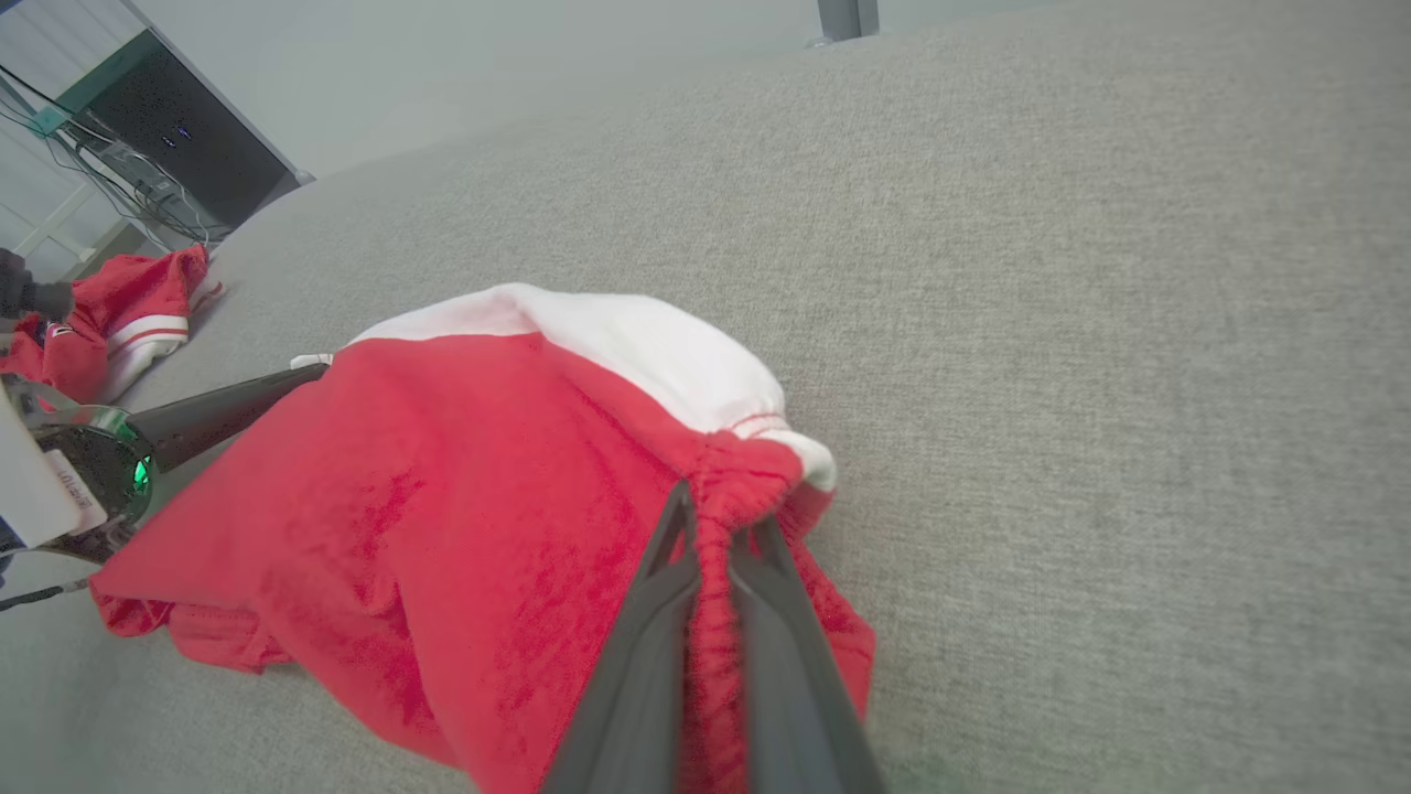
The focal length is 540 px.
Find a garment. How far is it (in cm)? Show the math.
Pixel: (399, 547)
Opposite edges: (429, 755), (627, 296)
Apparent size = √((627 - 429)² + (755 - 296)²) = 500 px
True size ≈ 12.4 cm
Depth = focal length · true size / apparent size = 540 · 12.4 / 500 = 13.4 cm
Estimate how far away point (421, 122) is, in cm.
79.8
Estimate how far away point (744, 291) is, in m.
0.187
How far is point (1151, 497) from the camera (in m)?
0.114
